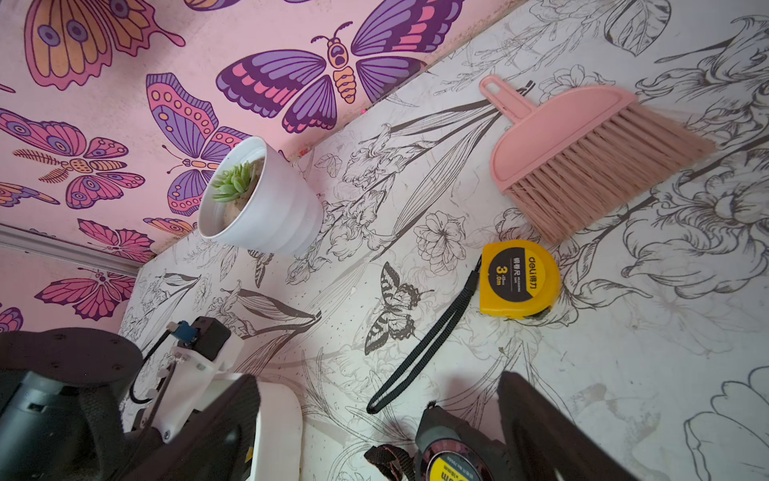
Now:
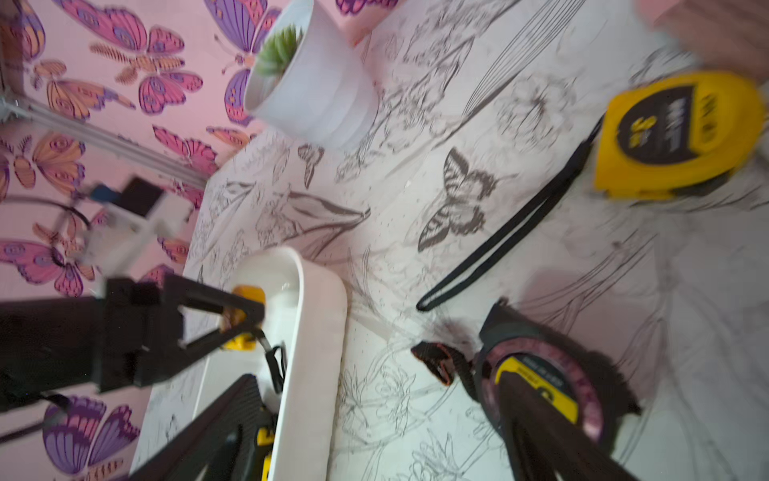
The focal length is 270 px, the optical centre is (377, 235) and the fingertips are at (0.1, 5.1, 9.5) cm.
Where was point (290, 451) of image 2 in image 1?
out of view
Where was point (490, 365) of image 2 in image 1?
[425, 464]
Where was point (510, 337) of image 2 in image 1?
[437, 439]
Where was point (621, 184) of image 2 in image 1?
[495, 311]
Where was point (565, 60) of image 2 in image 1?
[456, 204]
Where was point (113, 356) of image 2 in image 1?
out of view
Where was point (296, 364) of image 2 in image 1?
[258, 479]
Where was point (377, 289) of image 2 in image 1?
[331, 392]
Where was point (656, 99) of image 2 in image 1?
[506, 253]
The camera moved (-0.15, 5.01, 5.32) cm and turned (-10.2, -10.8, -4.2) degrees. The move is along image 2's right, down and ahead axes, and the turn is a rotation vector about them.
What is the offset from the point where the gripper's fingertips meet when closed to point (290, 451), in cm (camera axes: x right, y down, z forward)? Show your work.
Same point in image 1: out of view, so can't triangulate
Estimated depth ~ 19.4 cm
Right of the camera ~ -6.3 cm
Down from the camera ~ 14.5 cm
From the fingertips = (right, down, depth) - fingertips = (-6.3, 14.5, 19.4) - (0.1, 5.1, 9.5) = (-6.4, 9.4, 9.9) cm
Between the fingers? no
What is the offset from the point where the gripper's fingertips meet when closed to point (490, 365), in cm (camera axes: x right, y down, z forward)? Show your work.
Same point in image 1: (425, 464)
Lens distortion: small, but non-square pixels can throw off triangulation
Estimated depth ~ 14.4 cm
Right of the camera ~ 6.0 cm
Down from the camera ~ 6.5 cm
From the fingertips = (right, down, depth) - fingertips = (6.0, 6.5, 14.4) - (0.1, 5.1, 9.5) = (5.9, 1.4, 4.9) cm
Between the fingers? no
